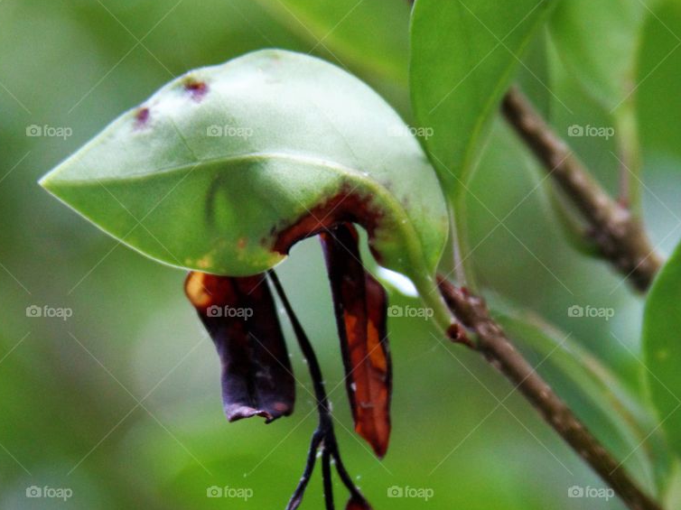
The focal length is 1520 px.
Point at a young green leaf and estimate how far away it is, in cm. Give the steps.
Position in the image: (260, 171)
Opposite edges: (55, 168), (437, 182)
Apparent span = sqrt((437 - 55)**2 + (182 - 168)**2) = 382 px
True span ~ 4.8 cm
Distance = focal length * true span / apparent span = 1520 * 4.8 / 382 = 19.1 cm
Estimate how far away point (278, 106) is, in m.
0.19
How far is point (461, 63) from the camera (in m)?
0.22
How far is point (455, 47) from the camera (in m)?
0.22
